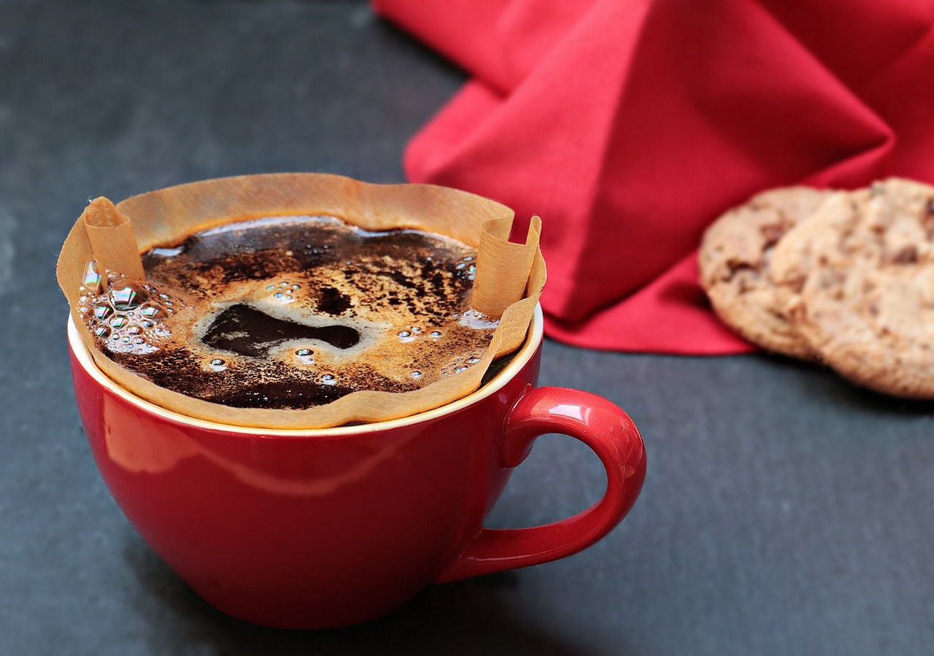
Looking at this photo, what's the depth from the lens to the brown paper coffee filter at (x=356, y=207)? approximately 14.6 inches
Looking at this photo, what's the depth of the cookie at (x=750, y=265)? approximately 19.0 inches
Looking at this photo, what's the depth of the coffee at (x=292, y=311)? approximately 13.3 inches
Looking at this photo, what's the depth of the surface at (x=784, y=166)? approximately 20.1 inches
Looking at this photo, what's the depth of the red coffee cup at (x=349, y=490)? approximately 12.0 inches
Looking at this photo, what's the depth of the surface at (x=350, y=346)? approximately 12.9 inches
